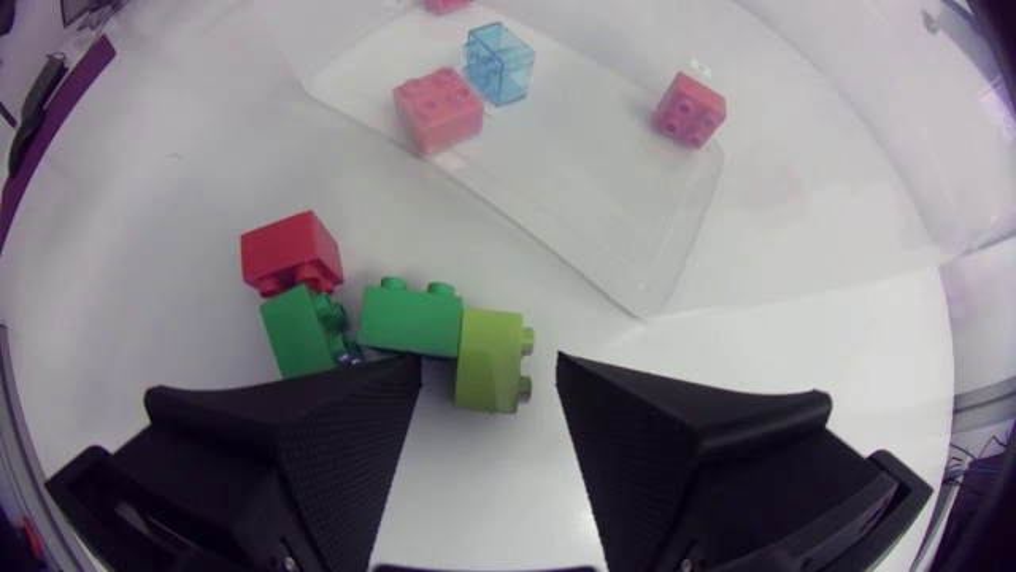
For the lime brick seen at (491, 358), the width is 2 centimeters.
The actual length of the lime brick seen at (491, 358) is close to 3 centimeters.
The image puts the lime brick seen at (491, 358) at a depth of 11 centimeters.
